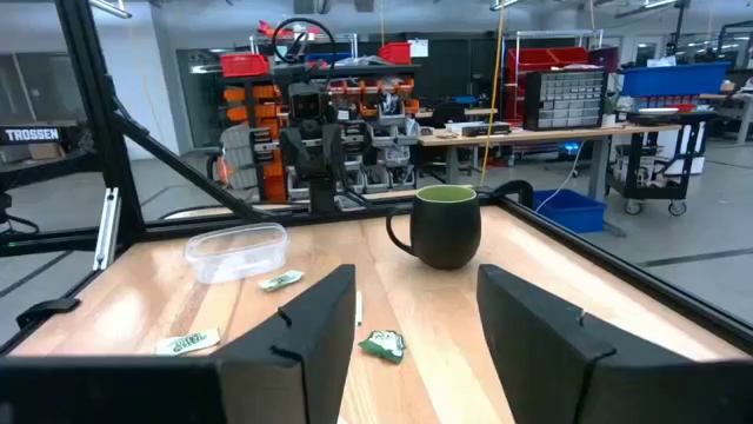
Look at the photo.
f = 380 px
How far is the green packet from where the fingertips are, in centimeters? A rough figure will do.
about 29 cm
